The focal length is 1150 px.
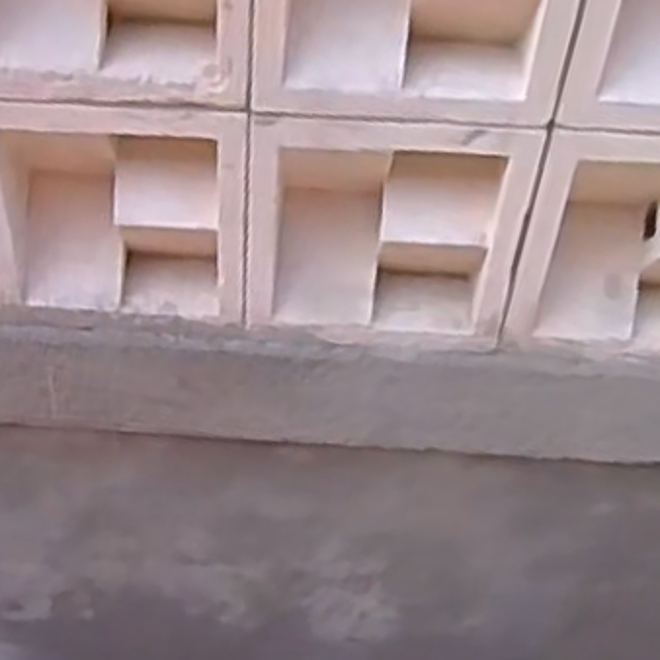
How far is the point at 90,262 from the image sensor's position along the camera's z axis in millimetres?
881

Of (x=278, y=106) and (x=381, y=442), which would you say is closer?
(x=278, y=106)

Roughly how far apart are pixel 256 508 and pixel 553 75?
46.8 centimetres

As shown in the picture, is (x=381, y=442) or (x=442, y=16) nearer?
(x=442, y=16)

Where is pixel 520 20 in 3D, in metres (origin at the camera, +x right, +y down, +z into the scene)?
(0.120, -0.196, 0.795)

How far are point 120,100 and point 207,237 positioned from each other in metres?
0.125

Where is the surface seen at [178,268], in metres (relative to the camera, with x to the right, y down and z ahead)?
(-0.117, -0.046, 0.888)

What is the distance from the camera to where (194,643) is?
3.828 ft

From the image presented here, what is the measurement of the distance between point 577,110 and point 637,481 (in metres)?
0.357

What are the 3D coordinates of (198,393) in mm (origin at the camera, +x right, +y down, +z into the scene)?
(-109, 52, 937)

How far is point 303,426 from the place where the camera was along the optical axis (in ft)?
3.149

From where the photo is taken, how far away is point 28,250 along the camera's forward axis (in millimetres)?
869

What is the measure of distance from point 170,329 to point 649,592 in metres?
0.538

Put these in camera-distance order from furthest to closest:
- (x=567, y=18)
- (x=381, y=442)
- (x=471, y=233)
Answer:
1. (x=381, y=442)
2. (x=471, y=233)
3. (x=567, y=18)

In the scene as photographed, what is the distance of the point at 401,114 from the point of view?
0.787 m

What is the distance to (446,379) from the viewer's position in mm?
926

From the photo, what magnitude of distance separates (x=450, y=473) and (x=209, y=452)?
21.0 cm

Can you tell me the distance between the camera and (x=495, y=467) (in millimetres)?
996

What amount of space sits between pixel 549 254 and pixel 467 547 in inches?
12.77

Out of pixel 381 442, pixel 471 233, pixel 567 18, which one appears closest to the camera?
pixel 567 18

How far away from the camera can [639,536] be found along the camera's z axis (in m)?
1.050

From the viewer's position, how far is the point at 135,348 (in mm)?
913

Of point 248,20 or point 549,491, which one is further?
point 549,491
